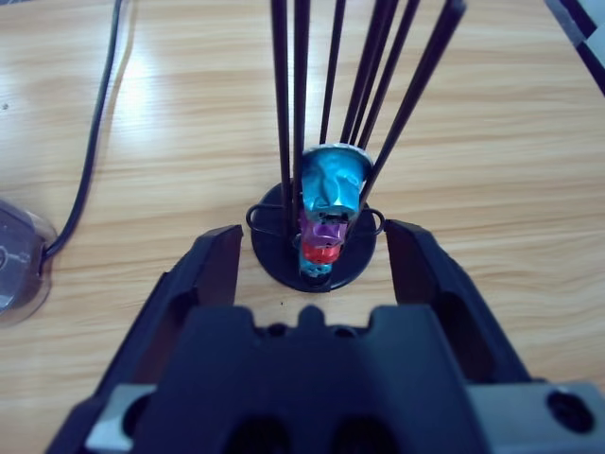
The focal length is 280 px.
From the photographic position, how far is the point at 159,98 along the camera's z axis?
0.291 meters

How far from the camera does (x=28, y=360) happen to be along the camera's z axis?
0.202 metres

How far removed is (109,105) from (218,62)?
123 millimetres

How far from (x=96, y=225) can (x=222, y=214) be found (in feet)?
0.350

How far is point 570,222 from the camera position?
0.905ft

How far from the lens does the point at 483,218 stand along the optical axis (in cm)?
27.0

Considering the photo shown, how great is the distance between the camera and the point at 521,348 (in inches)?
9.09

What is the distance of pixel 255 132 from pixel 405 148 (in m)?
0.155

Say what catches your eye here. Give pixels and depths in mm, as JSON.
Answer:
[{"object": "stand", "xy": [316, 256], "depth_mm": 176}]

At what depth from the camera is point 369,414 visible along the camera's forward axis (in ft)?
0.138

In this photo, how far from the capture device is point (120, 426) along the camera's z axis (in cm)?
4.7

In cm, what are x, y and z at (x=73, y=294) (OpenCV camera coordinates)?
(-18.9, 4.3, 22.1)

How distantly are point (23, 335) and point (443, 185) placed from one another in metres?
0.383

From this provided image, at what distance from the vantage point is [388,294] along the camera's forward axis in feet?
0.784

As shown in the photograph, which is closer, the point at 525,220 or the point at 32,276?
the point at 32,276

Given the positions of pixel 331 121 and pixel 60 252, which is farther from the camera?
pixel 331 121

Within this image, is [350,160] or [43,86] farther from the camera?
[43,86]

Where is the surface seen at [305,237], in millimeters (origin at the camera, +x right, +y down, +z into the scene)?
(-2, -1, 156)
